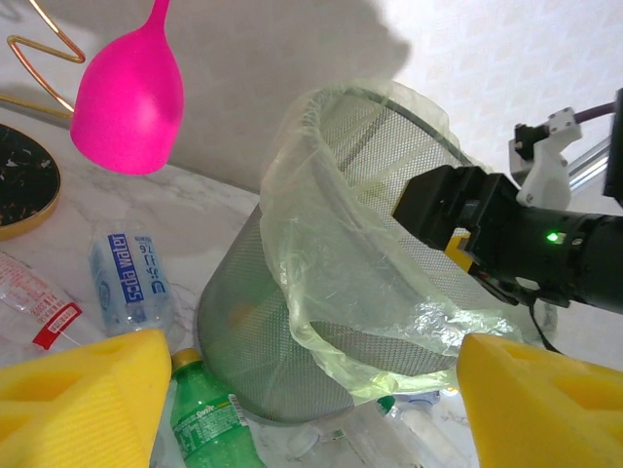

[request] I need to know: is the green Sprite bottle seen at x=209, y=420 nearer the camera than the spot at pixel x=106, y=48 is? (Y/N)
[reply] N
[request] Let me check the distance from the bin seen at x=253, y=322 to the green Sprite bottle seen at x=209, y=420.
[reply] roughly 9.6 cm
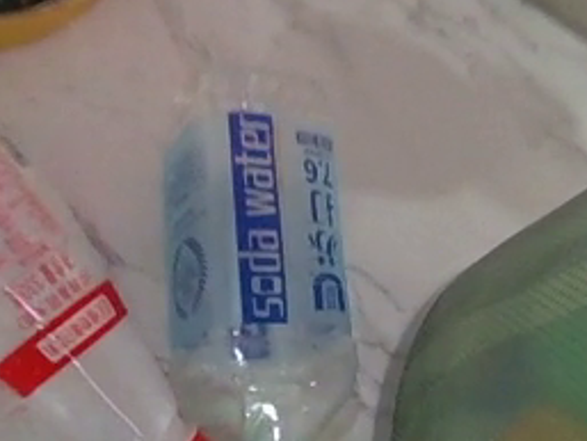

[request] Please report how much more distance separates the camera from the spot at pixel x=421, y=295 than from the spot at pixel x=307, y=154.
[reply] Estimated 7.2 cm.
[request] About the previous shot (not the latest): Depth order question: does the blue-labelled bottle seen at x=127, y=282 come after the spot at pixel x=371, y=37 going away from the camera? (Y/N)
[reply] N
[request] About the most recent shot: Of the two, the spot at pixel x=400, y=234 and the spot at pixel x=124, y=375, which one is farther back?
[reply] Probably the spot at pixel x=400, y=234.
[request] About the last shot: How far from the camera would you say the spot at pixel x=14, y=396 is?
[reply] Estimated at 31.0 cm.
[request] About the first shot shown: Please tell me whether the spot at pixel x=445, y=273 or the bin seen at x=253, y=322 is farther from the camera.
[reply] Probably the spot at pixel x=445, y=273.
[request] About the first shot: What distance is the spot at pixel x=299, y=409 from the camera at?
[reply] Estimated at 37.0 cm.
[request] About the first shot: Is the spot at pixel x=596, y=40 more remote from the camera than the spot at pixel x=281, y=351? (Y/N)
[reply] Y
